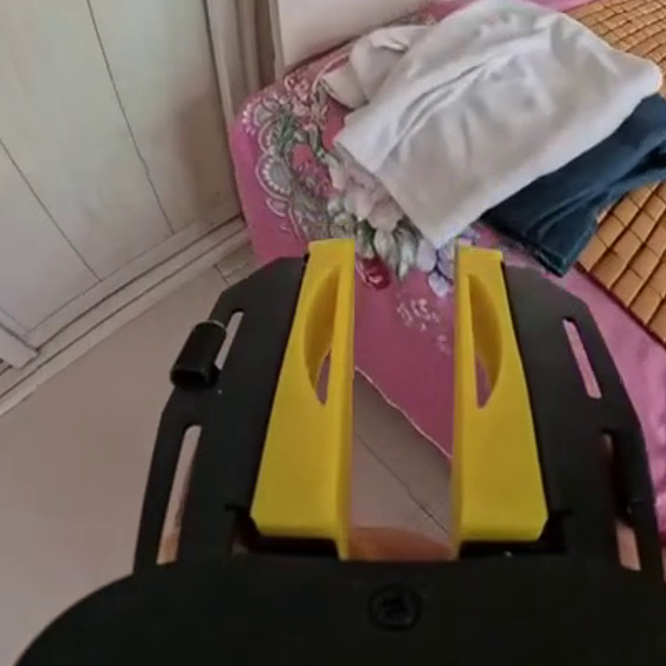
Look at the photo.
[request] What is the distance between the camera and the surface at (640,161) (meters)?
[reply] The surface at (640,161) sits about 0.389 meters away.
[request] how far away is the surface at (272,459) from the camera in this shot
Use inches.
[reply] That's 3.0 inches.
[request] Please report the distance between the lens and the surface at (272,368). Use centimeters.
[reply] I'd say 8.8 centimeters.
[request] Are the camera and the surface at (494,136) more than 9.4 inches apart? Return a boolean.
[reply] True
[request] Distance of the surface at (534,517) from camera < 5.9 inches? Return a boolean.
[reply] True
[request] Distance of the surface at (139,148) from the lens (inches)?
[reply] I'd say 29.5 inches.
